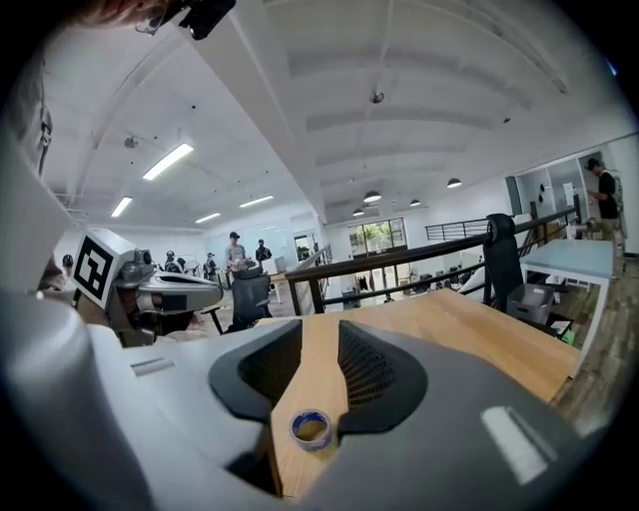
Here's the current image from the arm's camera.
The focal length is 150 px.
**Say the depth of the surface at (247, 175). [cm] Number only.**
427.6

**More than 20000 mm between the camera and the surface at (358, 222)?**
No

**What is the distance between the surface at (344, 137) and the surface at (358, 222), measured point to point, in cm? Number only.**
483.4

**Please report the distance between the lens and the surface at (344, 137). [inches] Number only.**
131.9

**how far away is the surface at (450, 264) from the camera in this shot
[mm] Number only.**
7587

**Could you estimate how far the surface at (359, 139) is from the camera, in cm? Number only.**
347.1

